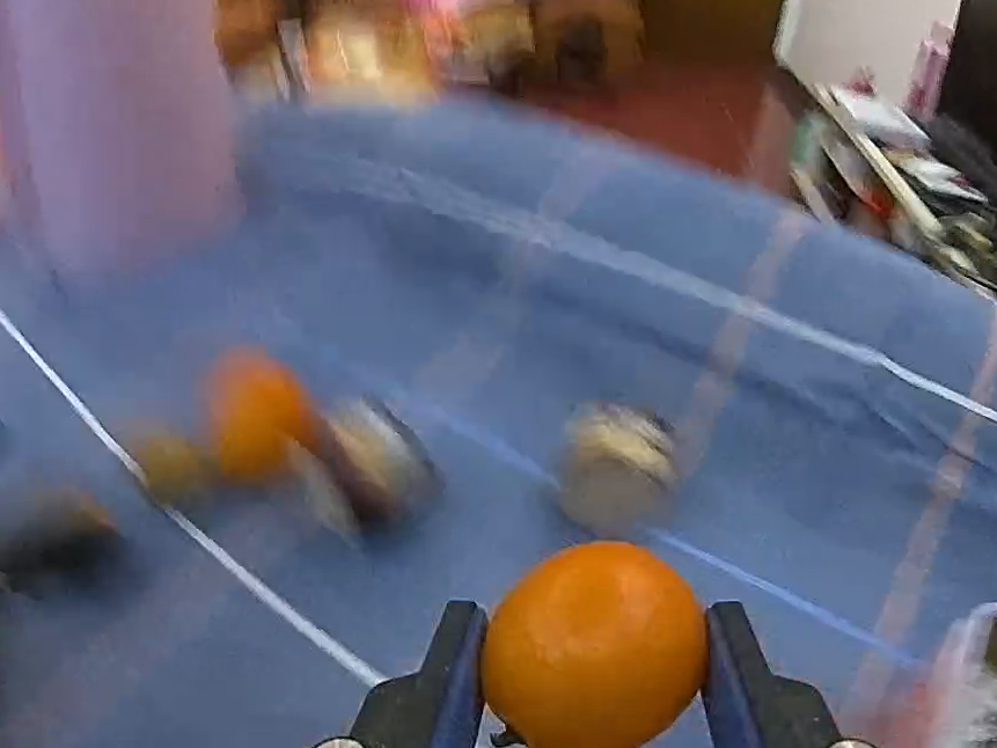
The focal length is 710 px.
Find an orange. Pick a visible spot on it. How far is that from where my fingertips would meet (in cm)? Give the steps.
Where the fingertips would meet: at (593, 633), depth ≈ 12.9 cm
Orange: at (595, 651), depth ≈ 10.6 cm
Ahead = object depth - fingertip depth = 10.6 - 12.9 = -2.3 cm
Right of the fingertips ≈ 0.0 cm
Down from the fingertips ≈ -0.4 cm
Straight-line distance = √(ahead² + right² + down²) = √((-2.3)² + 0.0² + (-0.4)²) = 2.3 cm
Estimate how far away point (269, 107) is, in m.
0.396
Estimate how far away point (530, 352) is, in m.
0.281
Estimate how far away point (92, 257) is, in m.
0.302
